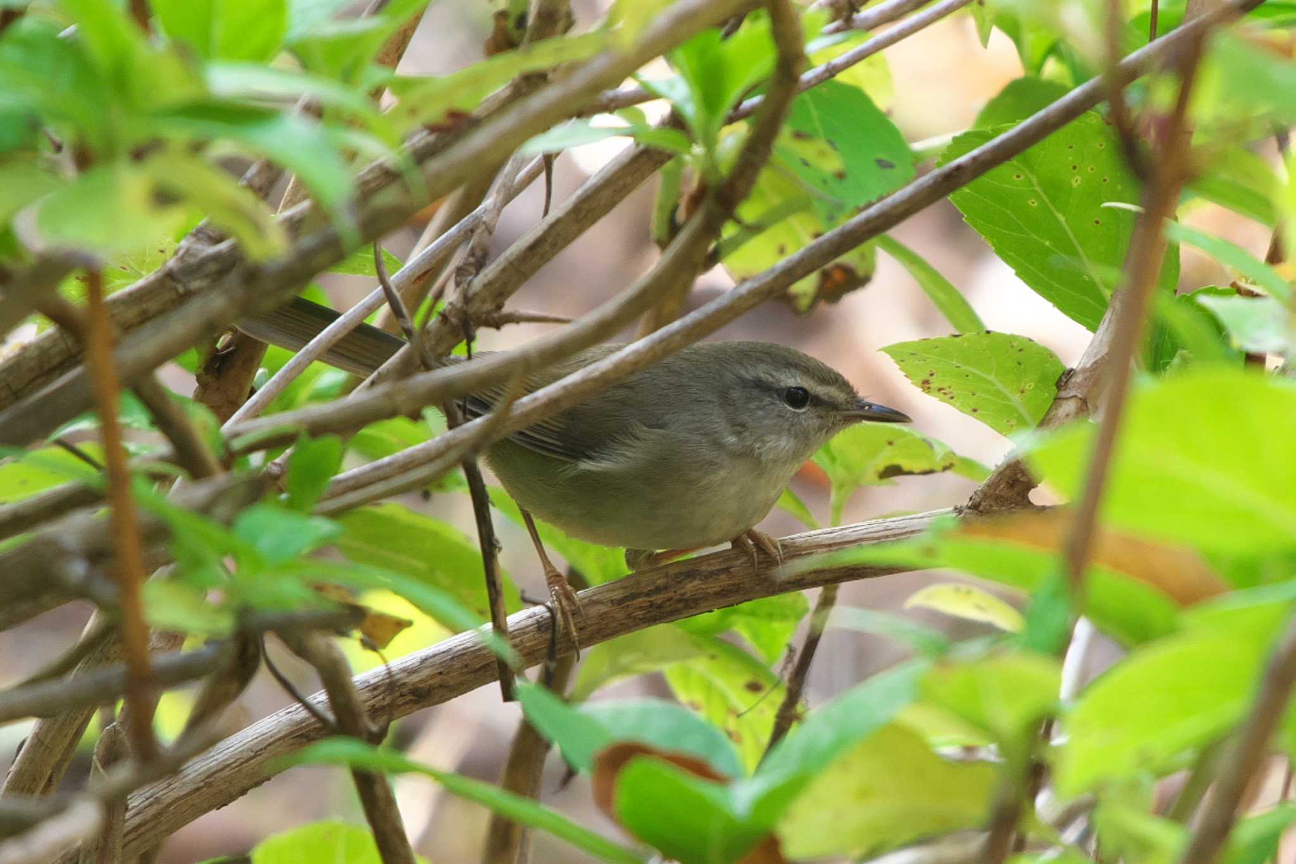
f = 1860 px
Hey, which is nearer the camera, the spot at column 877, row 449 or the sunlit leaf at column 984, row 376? the sunlit leaf at column 984, row 376
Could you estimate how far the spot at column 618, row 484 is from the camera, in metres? approximately 0.554 metres
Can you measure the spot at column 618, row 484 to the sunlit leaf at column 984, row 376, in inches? approximately 6.7 inches
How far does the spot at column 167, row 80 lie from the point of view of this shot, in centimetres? approximately 22.8 centimetres
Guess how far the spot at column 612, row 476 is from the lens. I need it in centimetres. approximately 55.7 centimetres
